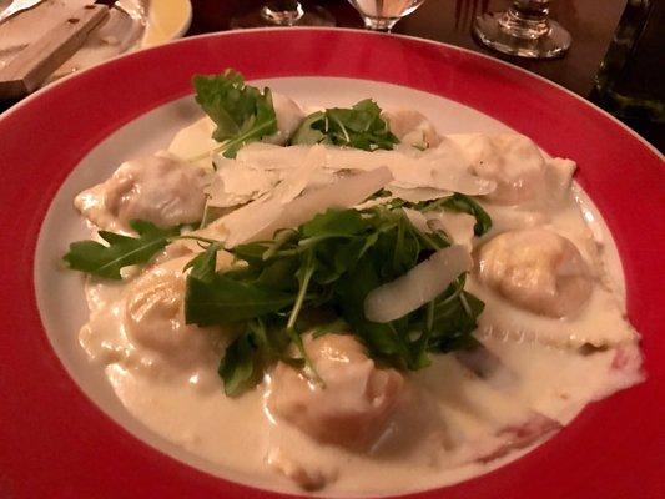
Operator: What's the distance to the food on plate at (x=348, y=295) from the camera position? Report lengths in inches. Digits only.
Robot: 14.6
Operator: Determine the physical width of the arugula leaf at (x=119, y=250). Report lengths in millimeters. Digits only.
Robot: 18
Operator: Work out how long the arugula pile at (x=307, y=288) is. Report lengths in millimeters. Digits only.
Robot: 153
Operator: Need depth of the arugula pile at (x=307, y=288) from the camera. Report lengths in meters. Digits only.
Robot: 0.373
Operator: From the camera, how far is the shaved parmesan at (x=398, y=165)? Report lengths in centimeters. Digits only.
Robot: 41.5
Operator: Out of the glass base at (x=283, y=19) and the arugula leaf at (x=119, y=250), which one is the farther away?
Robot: glass base
